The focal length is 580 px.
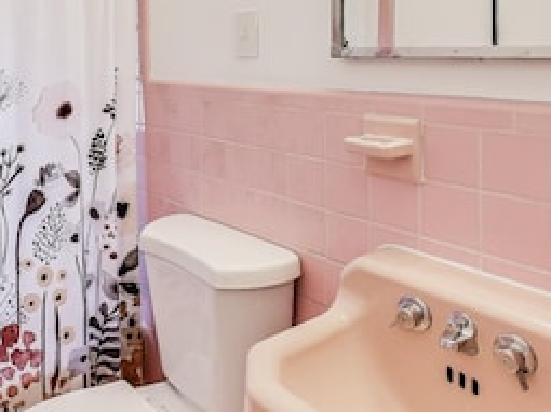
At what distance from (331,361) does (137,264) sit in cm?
80

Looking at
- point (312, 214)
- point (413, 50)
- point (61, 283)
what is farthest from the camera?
point (61, 283)

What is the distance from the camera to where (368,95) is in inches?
46.5

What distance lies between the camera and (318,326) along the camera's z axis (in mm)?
1100

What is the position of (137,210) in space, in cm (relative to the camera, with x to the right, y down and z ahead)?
(-42, 1, 172)

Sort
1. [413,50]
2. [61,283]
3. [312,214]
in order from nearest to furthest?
1. [413,50]
2. [312,214]
3. [61,283]

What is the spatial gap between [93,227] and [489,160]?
1.02 m

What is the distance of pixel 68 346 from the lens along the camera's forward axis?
1.59 meters

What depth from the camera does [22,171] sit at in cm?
141

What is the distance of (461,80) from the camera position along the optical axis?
3.51 feet

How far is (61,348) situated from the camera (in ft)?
5.18

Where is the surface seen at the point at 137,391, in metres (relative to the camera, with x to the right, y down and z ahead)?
(-0.35, 0.46, 1.46)

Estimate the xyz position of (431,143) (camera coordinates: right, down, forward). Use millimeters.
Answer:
(253, -117, 1106)

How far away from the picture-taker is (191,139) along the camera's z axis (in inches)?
61.2

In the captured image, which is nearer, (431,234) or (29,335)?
(431,234)

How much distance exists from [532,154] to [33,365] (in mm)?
1264

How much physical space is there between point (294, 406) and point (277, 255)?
0.50 metres

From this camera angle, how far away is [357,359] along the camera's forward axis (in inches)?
44.3

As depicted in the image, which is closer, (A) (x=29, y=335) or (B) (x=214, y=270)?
(B) (x=214, y=270)

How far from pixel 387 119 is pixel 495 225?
246 millimetres

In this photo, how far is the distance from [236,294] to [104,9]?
0.86m

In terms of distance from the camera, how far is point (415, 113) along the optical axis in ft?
3.66

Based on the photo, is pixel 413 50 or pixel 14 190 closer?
pixel 413 50
